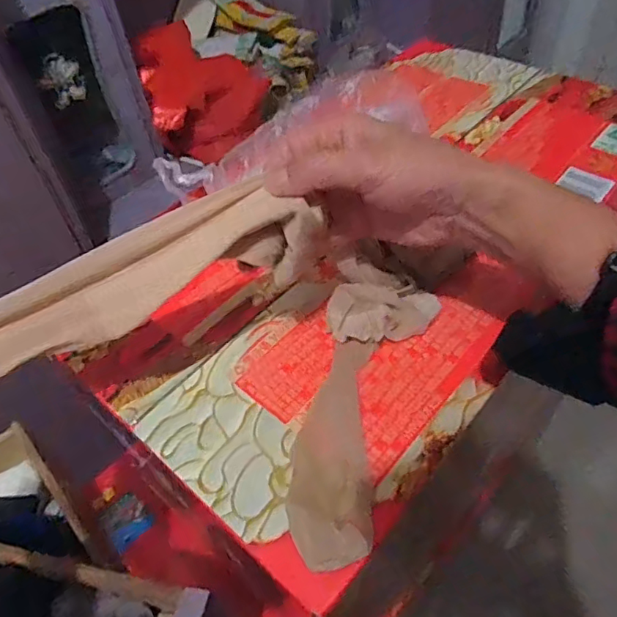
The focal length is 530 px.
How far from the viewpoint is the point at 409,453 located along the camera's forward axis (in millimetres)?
335

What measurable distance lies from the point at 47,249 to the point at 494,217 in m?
0.839

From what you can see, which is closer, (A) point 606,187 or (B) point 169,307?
(B) point 169,307

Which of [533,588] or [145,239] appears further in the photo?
[533,588]

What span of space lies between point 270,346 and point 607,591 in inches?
43.77

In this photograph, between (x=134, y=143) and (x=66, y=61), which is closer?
(x=66, y=61)

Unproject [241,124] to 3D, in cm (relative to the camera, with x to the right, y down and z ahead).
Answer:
(-16.4, -44.9, 130.1)

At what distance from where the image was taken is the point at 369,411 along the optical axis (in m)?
0.355

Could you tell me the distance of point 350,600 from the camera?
3.654 ft

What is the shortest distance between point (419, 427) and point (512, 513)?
3.285ft

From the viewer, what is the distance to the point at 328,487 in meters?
0.315

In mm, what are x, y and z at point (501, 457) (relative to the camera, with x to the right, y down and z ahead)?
(436, 337, 1204)

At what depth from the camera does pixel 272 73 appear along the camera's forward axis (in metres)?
1.394

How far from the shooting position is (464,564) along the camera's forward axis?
117.5cm

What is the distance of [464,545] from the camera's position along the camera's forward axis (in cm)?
119.1

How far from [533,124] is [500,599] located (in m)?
1.021

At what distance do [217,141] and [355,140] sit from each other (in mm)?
1050

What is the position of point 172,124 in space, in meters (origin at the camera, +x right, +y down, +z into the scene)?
(-0.285, -0.386, 1.117)

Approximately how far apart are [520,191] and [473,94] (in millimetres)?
386

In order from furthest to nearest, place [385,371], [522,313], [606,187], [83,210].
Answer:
[83,210]
[606,187]
[385,371]
[522,313]

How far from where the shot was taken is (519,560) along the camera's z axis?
3.825 feet

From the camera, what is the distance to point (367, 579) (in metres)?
1.142

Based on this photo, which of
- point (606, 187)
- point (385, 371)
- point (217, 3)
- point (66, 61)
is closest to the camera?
point (385, 371)
